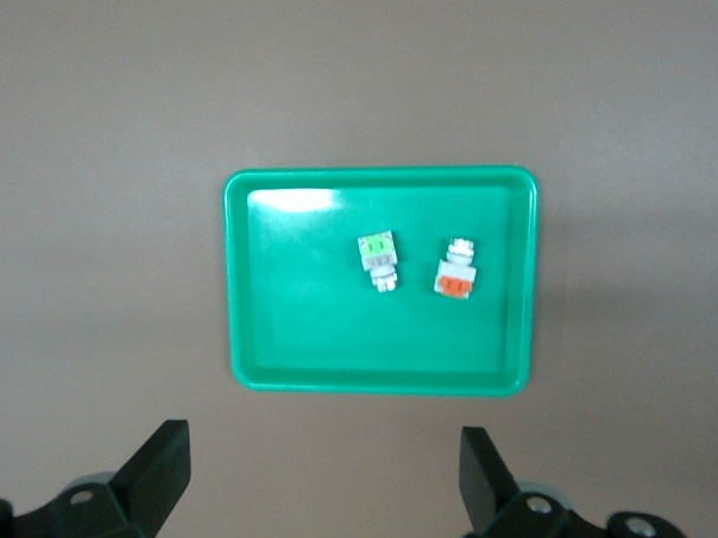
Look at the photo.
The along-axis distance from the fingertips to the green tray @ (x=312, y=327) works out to 38 cm.
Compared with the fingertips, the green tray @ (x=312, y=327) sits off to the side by 4 cm left.
